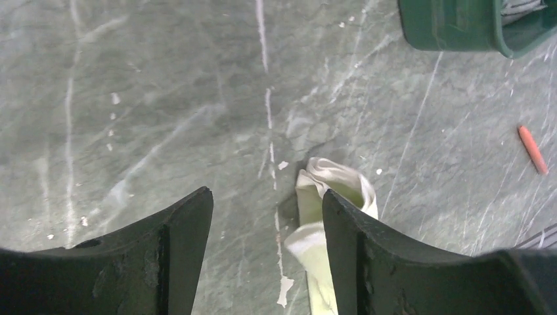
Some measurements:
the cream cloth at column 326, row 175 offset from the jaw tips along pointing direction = 2.4 inches.
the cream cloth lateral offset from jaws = Right 1.8 inches.
